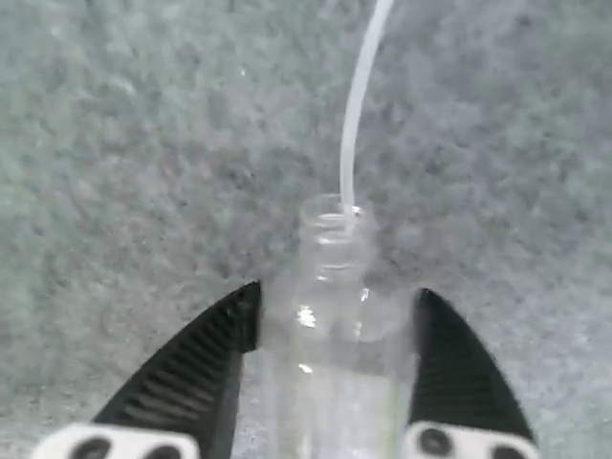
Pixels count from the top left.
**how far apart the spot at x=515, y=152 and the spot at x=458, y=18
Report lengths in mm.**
The estimated distance from the spot at x=458, y=18 to the spot at x=515, y=152 is 38 mm.

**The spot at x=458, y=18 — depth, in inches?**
The distance between the lens and the spot at x=458, y=18 is 4.1 in.

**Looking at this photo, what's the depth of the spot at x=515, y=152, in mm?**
Looking through the camera, the spot at x=515, y=152 is about 117 mm away.

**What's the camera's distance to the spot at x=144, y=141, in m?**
From the lens, the spot at x=144, y=141 is about 0.119 m away.

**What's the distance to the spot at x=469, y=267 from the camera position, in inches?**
The range from the camera to the spot at x=469, y=267 is 5.2 in.

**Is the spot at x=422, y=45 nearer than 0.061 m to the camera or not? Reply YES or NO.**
NO

